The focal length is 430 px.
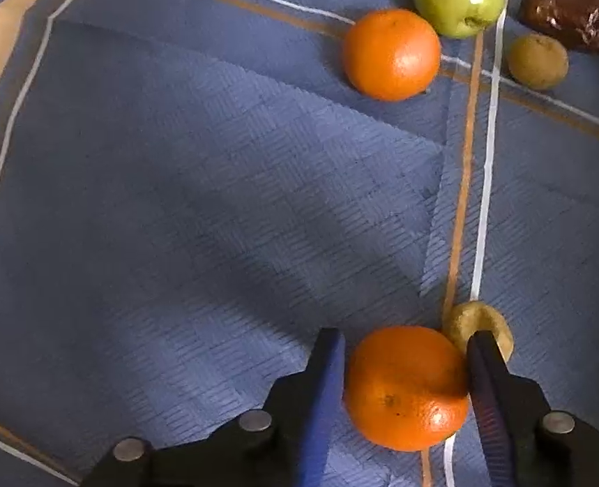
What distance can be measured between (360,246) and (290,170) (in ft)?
0.12

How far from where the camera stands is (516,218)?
14.8cm

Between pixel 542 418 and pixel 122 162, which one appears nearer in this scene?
pixel 542 418

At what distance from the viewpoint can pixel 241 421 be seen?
0.268 ft

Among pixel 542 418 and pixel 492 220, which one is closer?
pixel 542 418

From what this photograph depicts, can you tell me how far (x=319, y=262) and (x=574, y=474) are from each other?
10.2cm

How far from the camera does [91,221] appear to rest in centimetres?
14.3

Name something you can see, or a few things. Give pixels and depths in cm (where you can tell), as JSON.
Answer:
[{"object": "orange", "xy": [405, 388], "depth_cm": 10.7}, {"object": "kiwi", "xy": [537, 60], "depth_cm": 13.8}, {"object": "dark wrinkled fruit", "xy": [574, 18], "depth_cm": 14.2}, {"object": "small tan fruit", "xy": [475, 326]}]

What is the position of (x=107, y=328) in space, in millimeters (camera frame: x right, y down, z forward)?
(-69, 29, 138)

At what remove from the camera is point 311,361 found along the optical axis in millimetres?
104

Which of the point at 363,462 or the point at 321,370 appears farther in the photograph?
the point at 363,462

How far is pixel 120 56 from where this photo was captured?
0.496 ft

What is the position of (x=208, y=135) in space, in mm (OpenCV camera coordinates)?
(-33, -38, 148)

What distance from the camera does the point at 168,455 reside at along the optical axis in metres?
0.08

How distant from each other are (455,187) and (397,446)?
9.3 cm

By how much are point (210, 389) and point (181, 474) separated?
64 millimetres

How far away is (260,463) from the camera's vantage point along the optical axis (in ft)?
0.24

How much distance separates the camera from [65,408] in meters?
0.13
